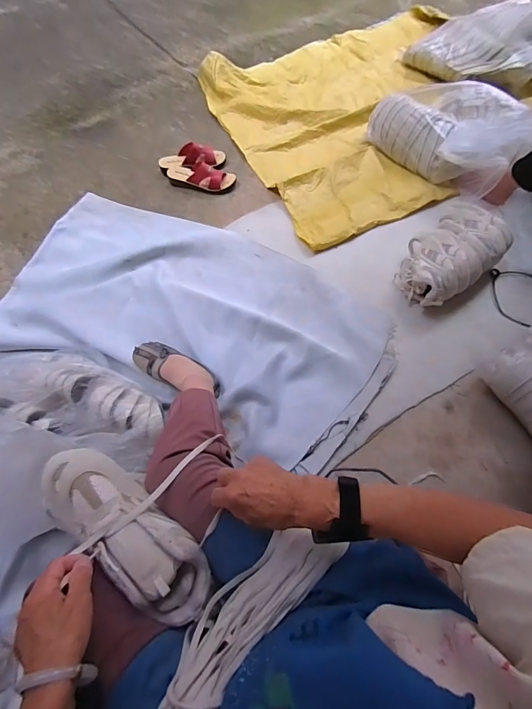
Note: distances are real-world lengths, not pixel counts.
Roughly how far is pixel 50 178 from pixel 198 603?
4.888ft

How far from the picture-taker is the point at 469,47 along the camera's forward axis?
4.784 ft

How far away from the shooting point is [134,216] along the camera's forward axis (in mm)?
1198

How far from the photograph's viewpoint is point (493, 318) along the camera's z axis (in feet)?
3.53

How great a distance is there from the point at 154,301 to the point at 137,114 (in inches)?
36.74

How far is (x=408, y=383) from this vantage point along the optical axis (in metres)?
0.99

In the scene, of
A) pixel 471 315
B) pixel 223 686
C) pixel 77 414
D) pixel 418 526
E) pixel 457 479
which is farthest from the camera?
pixel 471 315

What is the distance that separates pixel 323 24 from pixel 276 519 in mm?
2334

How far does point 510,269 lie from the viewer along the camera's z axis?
1.15 m

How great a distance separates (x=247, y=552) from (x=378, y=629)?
195 mm

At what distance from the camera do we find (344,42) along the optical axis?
1.69 meters

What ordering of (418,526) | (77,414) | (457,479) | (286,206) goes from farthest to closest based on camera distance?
(286,206) → (457,479) → (77,414) → (418,526)

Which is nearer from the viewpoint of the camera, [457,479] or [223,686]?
[223,686]

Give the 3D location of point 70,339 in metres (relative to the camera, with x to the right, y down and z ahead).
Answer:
(-0.510, -0.040, 0.987)

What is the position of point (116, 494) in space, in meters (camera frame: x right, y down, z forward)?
(-0.189, 0.177, 0.476)

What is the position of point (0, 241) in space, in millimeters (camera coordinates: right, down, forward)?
(-838, -357, 1191)

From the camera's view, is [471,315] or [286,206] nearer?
[471,315]

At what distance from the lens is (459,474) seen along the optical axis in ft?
2.89

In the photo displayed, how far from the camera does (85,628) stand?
0.36m

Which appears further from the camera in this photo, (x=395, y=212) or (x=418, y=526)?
(x=395, y=212)

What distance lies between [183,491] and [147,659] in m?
0.18

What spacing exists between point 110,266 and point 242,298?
407 mm

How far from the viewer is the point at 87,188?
1281 millimetres
